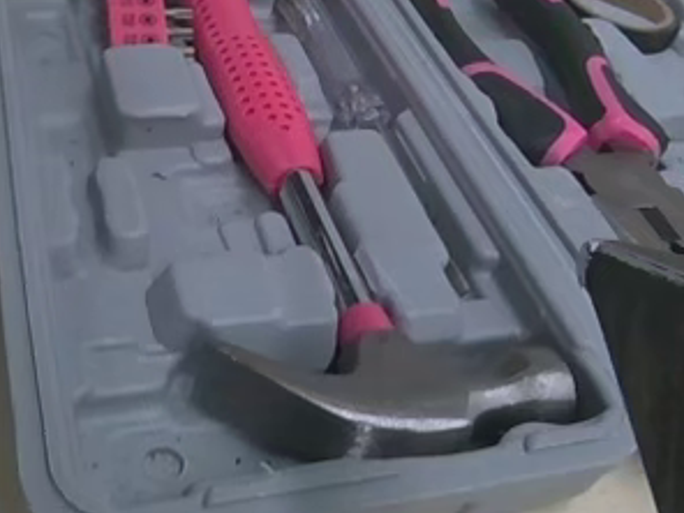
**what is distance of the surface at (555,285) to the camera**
It's about 0.203 m away.

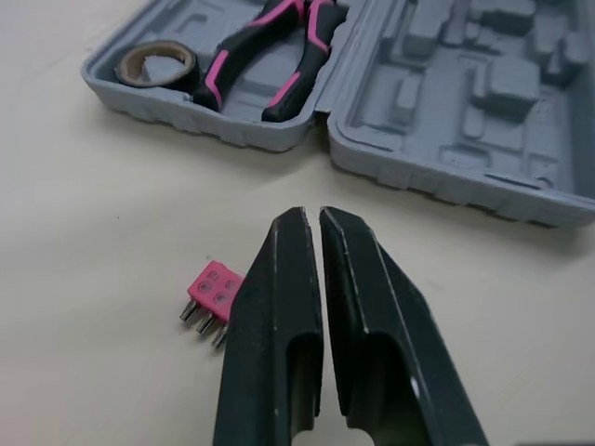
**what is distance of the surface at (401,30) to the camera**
It's about 0.231 m away.

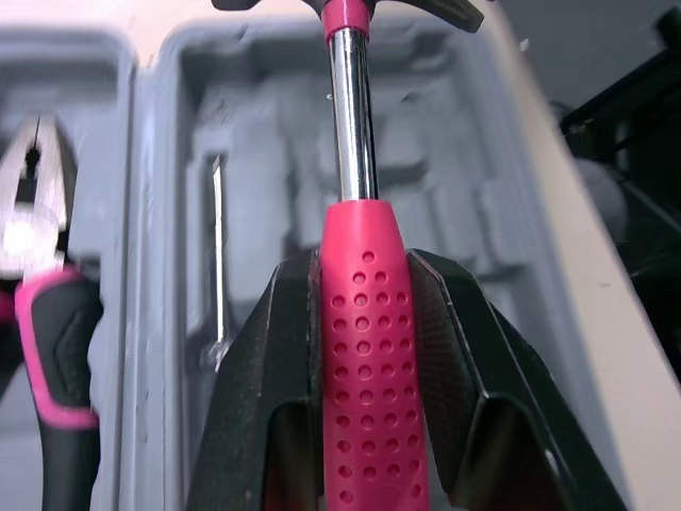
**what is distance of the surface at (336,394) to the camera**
It's about 0.080 m away.

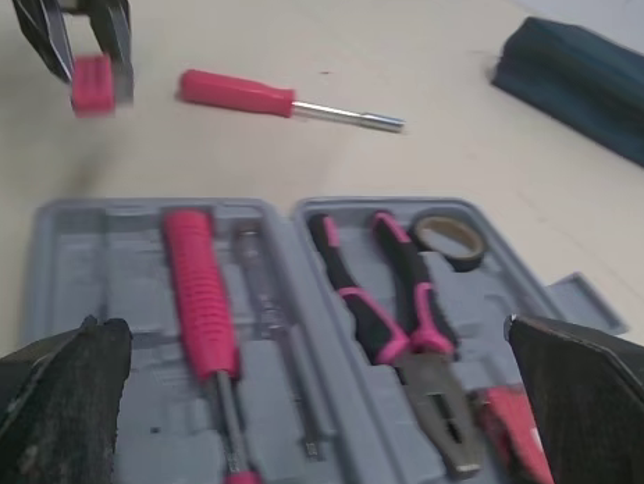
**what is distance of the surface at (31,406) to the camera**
It's about 0.060 m away.

